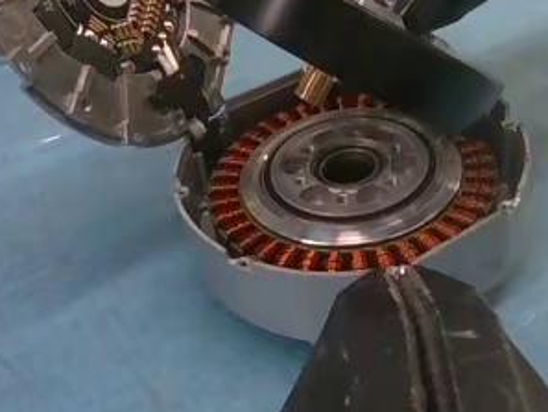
Query: What's the camera's distance to the spot at (x=510, y=405)?
1) 128 mm 2) 68 mm
Result: 2
Query: Find which of the spot at (x=412, y=76) and the motor housing located at (x=349, y=176) lies farther from the camera.
1) the motor housing located at (x=349, y=176) 2) the spot at (x=412, y=76)
Result: 1
Query: How far is the spot at (x=480, y=370) from where the picture was taken?
1) 101 mm 2) 51 mm 3) 72 mm
Result: 3
Query: Need the farther of the spot at (x=96, y=191) and the spot at (x=117, y=95) from the camera.
1) the spot at (x=96, y=191) 2) the spot at (x=117, y=95)
Result: 1
Query: Let me know the depth of the spot at (x=135, y=246).
1) 62 mm 2) 118 mm 3) 224 mm
Result: 3
Query: Determine whether the spot at (x=517, y=285) is positioned at a distance of less than 78 mm from the camera.
1) Yes 2) No
Result: 2
